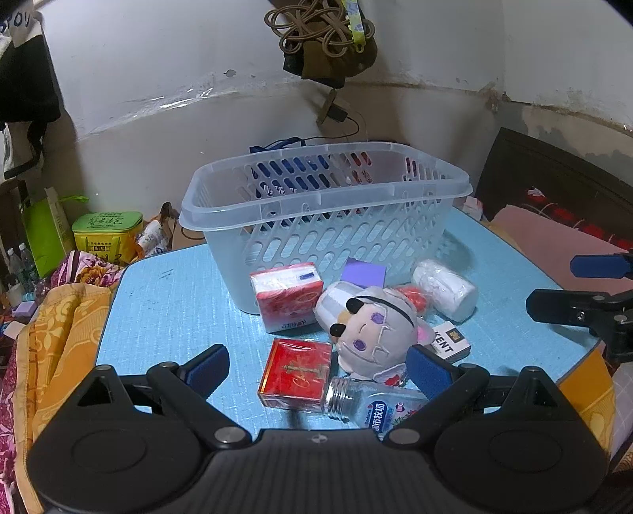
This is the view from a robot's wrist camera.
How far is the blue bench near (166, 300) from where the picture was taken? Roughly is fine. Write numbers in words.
three hundred twenty-nine millimetres

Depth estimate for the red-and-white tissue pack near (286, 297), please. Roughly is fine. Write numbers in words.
two hundred thirty-two millimetres

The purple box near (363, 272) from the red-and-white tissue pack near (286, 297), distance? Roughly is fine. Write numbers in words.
seventy-six millimetres

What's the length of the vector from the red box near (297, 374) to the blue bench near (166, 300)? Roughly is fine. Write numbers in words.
two hundred nine millimetres

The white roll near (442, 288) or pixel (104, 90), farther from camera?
pixel (104, 90)

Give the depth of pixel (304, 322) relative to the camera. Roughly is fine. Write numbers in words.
two hundred seventy-four millimetres

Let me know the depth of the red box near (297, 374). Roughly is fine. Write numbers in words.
two hundred fifteen millimetres

